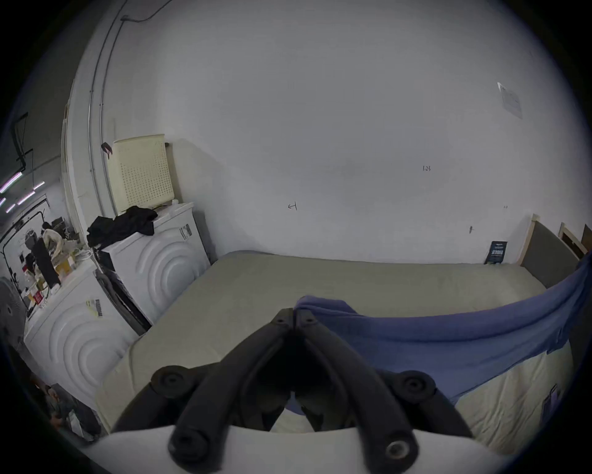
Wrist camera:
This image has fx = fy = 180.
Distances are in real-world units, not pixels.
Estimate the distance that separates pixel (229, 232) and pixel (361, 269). 80.8 centimetres.
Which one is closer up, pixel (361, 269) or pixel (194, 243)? Pixel (361, 269).
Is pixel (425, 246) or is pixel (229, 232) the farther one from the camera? Pixel (229, 232).
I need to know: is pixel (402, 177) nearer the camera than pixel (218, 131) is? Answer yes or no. Yes.
